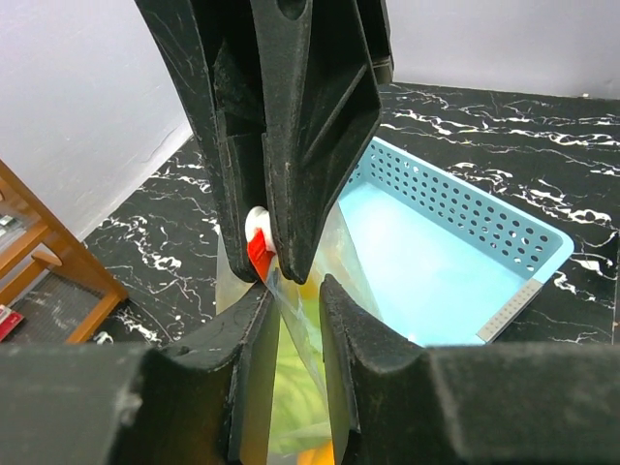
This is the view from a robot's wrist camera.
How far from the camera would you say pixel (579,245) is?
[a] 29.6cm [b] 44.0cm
b
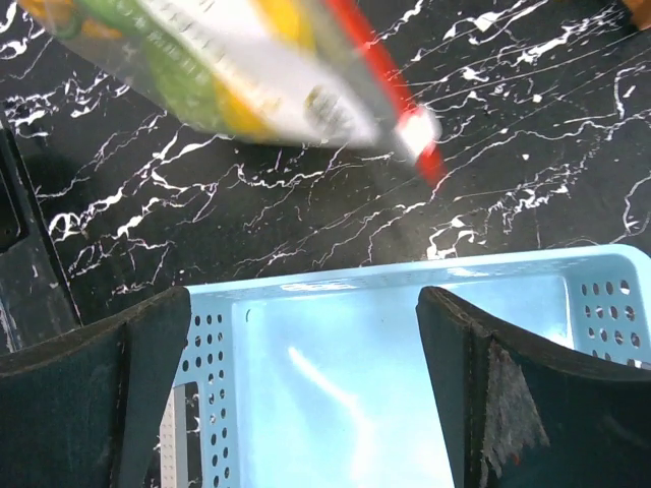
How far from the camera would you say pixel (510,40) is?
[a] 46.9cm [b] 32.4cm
b
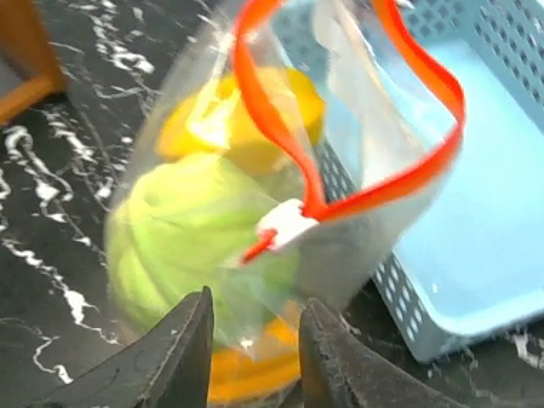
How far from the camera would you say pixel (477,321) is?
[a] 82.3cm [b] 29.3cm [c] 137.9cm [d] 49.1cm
b
